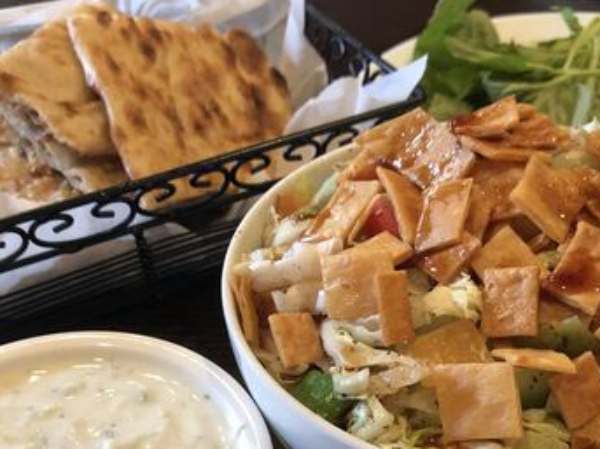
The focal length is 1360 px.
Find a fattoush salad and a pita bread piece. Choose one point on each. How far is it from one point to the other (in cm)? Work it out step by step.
Fattoush salad: at (518, 296), depth ~ 41.7 cm
Pita bread piece: at (177, 89), depth ~ 59.0 cm
Offset across the image ~ 15.8 cm
Depth offset = 59.0 - 41.7 = 17.3 cm
Distance = sqrt(offset across the image**2 + depth offset**2) = sqrt(15.8**2 + 17.3**2) = 23.4 cm
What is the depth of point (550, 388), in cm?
41.1
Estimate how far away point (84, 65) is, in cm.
56.7
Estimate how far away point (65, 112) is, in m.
0.556
